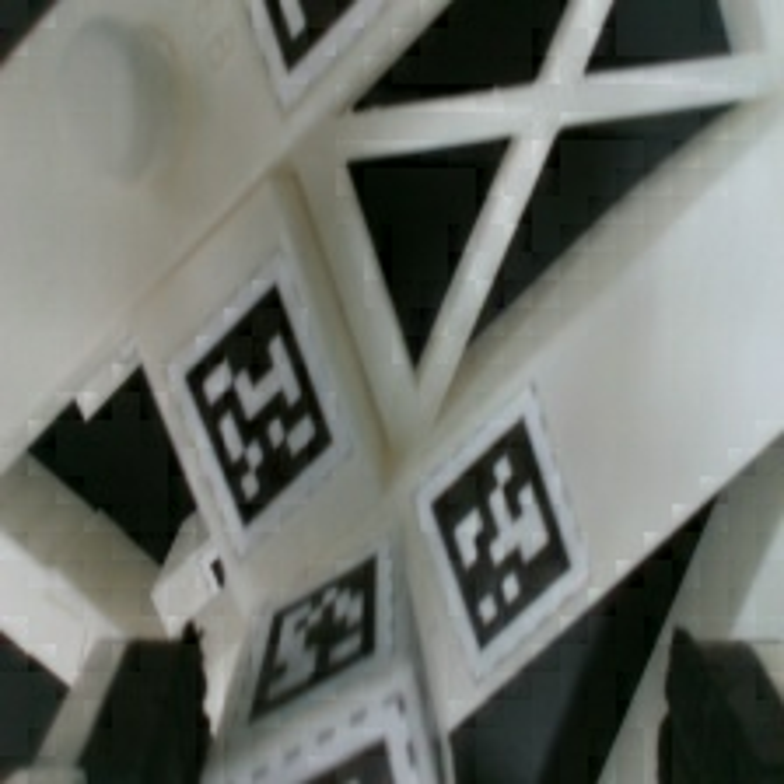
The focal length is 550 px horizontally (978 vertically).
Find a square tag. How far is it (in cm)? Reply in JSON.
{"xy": [495, 519], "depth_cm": 10.8}
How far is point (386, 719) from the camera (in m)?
0.08
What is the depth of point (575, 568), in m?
0.11
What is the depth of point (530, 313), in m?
0.12
